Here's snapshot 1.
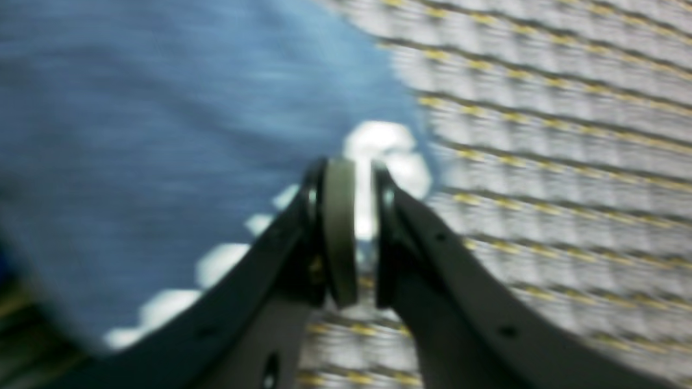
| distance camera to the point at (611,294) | 22 centimetres |
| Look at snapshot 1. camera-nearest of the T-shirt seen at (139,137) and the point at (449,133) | the T-shirt seen at (139,137) |
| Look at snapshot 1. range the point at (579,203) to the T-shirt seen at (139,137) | 25 centimetres |
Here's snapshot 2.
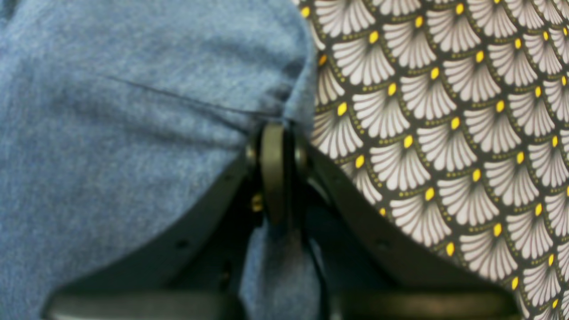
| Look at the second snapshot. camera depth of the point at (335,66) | 12 centimetres |
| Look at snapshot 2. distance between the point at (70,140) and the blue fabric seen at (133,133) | 3 centimetres |
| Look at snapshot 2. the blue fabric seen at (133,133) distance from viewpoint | 11 centimetres |
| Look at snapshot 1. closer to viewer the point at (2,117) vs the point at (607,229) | the point at (2,117) |
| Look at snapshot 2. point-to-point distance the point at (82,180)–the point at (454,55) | 19 centimetres |
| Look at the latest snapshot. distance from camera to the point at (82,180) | 10 centimetres |
